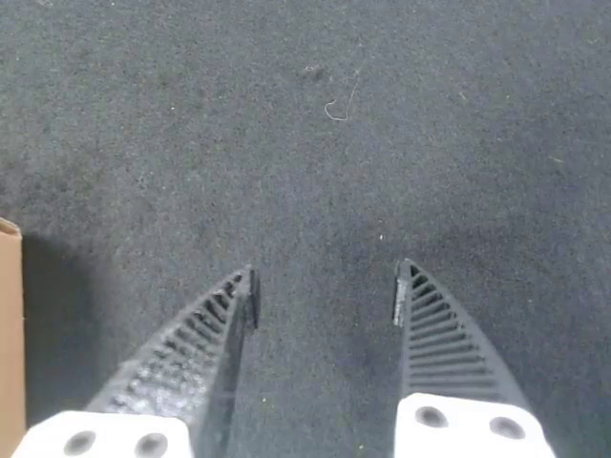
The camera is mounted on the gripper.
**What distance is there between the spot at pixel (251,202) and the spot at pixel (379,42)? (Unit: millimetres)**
That's roughly 93mm.

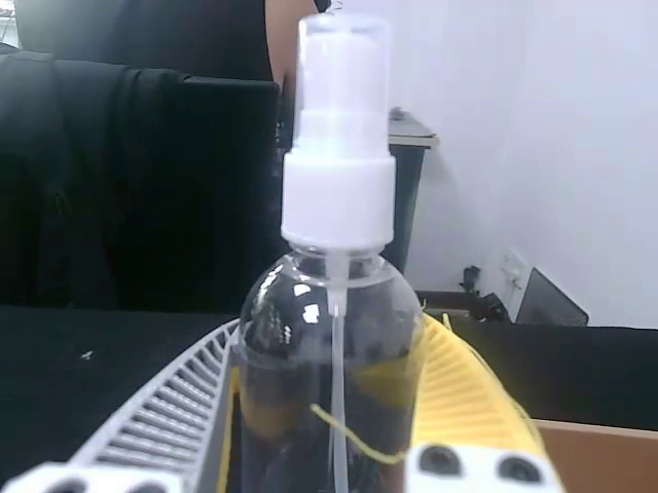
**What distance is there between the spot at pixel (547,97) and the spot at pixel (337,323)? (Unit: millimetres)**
That's roughly 1568mm.

